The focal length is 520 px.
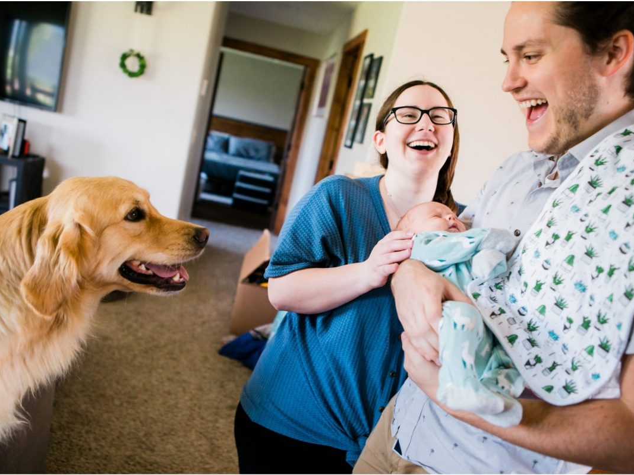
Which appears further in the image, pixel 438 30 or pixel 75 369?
pixel 438 30

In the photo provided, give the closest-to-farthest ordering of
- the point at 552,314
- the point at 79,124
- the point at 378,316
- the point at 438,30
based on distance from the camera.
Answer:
the point at 552,314 → the point at 378,316 → the point at 438,30 → the point at 79,124

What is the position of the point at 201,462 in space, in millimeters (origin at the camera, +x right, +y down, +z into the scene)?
(-471, 919, 2112)

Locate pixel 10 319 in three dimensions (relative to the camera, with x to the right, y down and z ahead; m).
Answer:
(-0.67, 0.18, 1.13)

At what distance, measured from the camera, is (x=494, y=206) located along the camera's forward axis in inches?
43.2

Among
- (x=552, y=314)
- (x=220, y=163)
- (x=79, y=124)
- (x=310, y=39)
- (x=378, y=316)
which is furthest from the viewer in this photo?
(x=220, y=163)

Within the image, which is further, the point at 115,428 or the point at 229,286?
the point at 229,286

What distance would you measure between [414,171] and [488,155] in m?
2.06

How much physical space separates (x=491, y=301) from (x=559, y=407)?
19 centimetres

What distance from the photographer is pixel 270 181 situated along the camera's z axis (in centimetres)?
845

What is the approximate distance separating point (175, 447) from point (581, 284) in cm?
192

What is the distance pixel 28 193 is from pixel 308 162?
126 inches

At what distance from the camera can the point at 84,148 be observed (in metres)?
4.19

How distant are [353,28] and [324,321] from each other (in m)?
4.80

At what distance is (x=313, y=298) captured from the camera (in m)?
1.09

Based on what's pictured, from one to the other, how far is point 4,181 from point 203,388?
2808 millimetres

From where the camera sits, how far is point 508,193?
42.1 inches

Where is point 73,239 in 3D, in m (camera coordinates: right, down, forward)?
(-0.57, 0.00, 1.22)

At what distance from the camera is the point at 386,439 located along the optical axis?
101cm

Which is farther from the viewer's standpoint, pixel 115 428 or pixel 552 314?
pixel 115 428

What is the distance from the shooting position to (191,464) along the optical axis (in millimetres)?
2084

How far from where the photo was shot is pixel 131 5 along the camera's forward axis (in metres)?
4.00

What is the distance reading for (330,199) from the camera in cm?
114
